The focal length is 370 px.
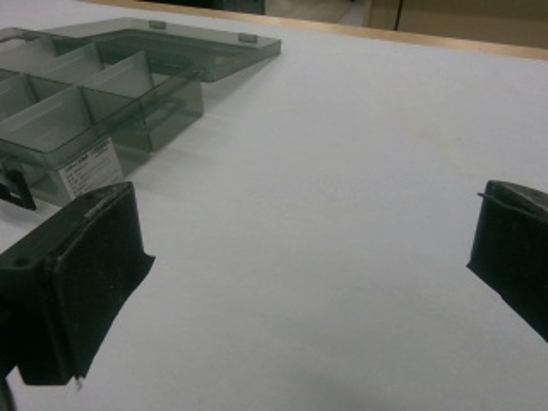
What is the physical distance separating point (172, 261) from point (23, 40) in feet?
0.912

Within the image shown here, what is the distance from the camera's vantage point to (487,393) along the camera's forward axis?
0.131m

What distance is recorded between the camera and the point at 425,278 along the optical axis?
16.9 centimetres

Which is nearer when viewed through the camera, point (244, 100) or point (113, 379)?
point (113, 379)

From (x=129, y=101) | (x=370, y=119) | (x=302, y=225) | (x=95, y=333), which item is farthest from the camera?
(x=370, y=119)

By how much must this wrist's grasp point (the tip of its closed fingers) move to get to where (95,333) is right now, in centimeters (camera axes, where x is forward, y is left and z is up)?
(-3.6, 4.7, -1.9)

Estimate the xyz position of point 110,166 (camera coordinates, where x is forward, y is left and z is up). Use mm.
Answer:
(211, 92, 22)

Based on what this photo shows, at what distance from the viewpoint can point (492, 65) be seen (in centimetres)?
34.3

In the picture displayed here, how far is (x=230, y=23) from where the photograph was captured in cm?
45.7

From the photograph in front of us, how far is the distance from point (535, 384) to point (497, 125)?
0.193 m

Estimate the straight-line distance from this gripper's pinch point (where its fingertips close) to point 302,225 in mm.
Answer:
86

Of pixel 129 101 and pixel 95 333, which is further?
pixel 129 101

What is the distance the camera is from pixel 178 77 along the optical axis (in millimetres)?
245

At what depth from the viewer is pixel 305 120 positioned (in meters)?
0.278

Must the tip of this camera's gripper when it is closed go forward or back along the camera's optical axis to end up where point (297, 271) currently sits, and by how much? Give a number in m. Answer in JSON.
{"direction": "forward", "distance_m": 0.063}

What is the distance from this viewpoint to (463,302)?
160 millimetres

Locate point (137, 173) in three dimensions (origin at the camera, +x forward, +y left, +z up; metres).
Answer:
(0.235, 0.085, 0.020)

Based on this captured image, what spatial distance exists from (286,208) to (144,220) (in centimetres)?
7.8

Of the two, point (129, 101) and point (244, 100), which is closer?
point (129, 101)

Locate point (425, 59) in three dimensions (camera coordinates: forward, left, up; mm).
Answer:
(359, -148, 143)

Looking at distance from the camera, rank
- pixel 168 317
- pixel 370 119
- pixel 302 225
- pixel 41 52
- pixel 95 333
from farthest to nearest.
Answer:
1. pixel 41 52
2. pixel 370 119
3. pixel 302 225
4. pixel 168 317
5. pixel 95 333

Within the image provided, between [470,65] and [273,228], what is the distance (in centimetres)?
27.6

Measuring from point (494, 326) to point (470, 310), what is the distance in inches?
0.40

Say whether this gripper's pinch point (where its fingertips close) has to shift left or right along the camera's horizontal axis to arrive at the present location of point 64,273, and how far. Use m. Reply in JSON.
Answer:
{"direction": "left", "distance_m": 0.048}

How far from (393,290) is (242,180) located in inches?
4.29

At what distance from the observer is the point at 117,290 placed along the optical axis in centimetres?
8.5

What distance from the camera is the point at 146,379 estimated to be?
140 millimetres
